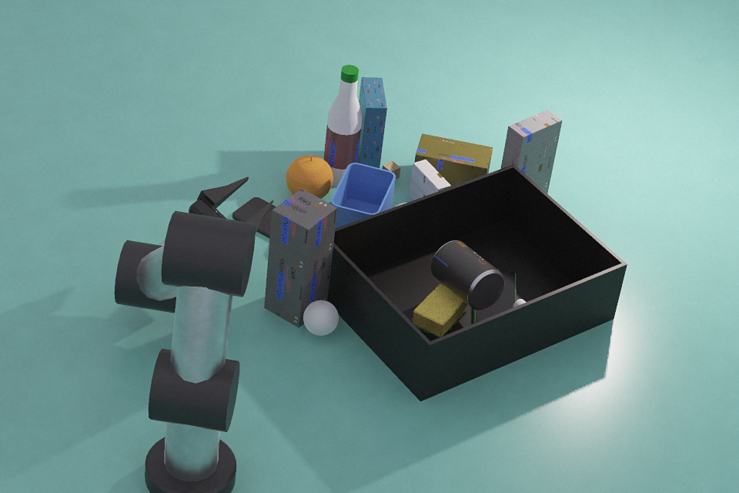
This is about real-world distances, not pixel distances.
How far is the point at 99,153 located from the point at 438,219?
62.7cm

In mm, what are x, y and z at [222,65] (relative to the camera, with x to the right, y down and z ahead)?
(-283, -346, 3479)

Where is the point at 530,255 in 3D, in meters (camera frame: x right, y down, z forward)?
(0.276, 0.015, 3.124)

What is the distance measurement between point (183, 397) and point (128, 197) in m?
0.73

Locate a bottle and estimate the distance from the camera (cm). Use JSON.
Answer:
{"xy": [343, 125], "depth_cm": 313.9}

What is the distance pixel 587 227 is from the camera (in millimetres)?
3204

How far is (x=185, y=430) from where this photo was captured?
2539mm

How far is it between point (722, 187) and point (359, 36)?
784 mm

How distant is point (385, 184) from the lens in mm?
3158

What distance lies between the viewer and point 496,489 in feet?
8.85

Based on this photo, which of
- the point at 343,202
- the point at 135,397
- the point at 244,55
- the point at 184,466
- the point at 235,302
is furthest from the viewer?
the point at 244,55

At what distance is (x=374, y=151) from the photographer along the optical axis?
10.496ft

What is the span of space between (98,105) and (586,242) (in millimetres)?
954

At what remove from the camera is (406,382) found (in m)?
2.85

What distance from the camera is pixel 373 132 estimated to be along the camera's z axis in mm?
3173

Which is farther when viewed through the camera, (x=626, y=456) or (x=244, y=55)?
(x=244, y=55)

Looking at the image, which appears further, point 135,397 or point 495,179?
point 495,179

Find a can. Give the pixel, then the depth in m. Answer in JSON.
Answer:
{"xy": [467, 275], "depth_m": 2.908}

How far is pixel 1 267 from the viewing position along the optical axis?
2972 millimetres
